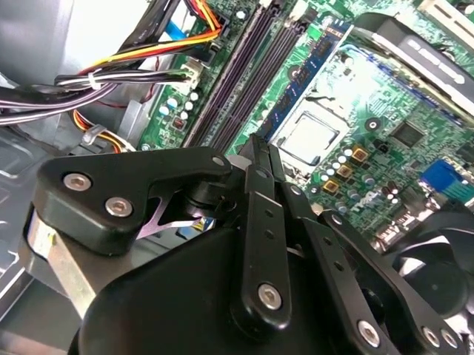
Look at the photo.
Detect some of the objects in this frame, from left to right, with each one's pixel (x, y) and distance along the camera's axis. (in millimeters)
1. multicolored cable bundle: [208, 33], 176 mm
2. green motherboard: [392, 136], 235 mm

